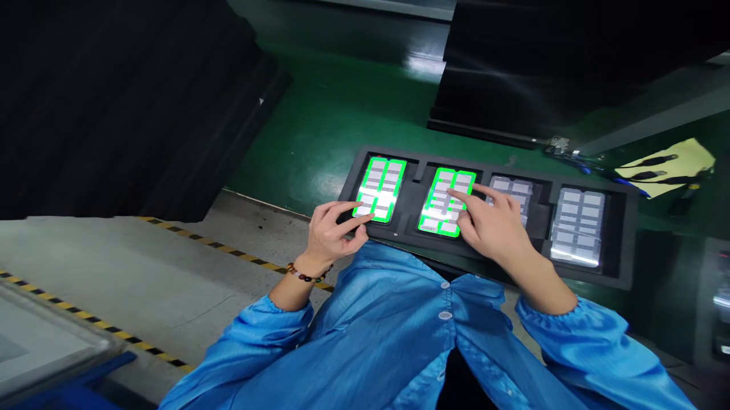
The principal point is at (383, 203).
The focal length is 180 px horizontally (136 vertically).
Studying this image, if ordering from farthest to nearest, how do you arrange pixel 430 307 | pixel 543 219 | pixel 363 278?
pixel 363 278, pixel 543 219, pixel 430 307

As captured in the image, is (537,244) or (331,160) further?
(331,160)

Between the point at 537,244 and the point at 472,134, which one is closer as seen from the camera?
the point at 537,244

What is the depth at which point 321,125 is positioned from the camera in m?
0.392

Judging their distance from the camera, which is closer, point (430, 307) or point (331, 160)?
point (430, 307)

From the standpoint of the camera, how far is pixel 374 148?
0.343 meters

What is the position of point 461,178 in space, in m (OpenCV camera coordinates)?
(0.144, -0.062, 0.329)

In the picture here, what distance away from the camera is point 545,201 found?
0.322 m

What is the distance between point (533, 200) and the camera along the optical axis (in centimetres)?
32.3

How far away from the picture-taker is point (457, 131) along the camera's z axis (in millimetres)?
345

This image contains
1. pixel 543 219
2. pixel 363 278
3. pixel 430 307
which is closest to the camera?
pixel 430 307

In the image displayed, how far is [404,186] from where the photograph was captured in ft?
1.115

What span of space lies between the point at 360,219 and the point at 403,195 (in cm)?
10.1

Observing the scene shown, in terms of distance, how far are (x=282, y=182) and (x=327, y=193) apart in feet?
0.358

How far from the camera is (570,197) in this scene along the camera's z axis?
0.311m

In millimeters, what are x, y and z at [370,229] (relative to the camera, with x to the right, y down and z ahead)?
(-24, 62, 311)

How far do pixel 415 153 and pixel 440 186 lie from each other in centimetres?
9.5

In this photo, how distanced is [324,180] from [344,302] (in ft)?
1.180

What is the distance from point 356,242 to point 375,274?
204mm

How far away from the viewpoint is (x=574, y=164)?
0.335m

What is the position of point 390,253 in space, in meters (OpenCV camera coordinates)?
(0.019, 0.181, 0.478)

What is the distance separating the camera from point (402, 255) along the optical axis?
460 millimetres

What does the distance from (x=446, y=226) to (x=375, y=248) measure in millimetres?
262
